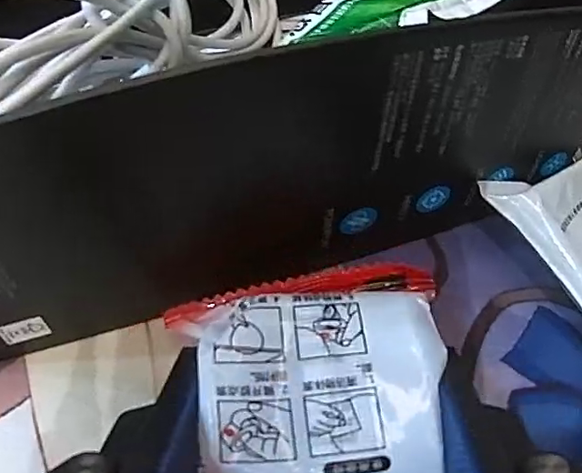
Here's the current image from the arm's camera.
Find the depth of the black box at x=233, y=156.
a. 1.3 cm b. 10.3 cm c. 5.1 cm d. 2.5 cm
b

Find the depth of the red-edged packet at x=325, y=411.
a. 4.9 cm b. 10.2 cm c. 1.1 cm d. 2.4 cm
b

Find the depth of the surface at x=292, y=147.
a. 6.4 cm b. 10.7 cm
b

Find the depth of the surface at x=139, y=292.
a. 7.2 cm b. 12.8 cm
b

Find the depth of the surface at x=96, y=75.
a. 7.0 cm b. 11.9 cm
b

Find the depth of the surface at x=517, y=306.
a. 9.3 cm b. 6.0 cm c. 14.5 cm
c

